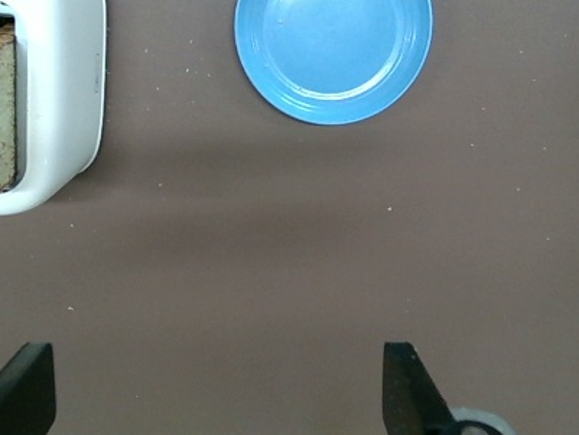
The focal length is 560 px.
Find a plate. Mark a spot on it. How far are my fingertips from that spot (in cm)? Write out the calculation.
Where the fingertips would meet: at (221, 355), depth ≈ 16.4 cm
Plate: at (332, 10), depth ≈ 57.1 cm
Ahead = object depth - fingertip depth = 57.1 - 16.4 = 40.7 cm
Right of the fingertips ≈ 8.8 cm
Down from the fingertips ≈ -19.8 cm
Total distance = √(ahead² + right² + down²) = √(40.7² + 8.8² + (-19.8)²) = 46.1 cm
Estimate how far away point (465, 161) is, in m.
0.62
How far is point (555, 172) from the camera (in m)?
0.63
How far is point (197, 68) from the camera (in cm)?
58.6
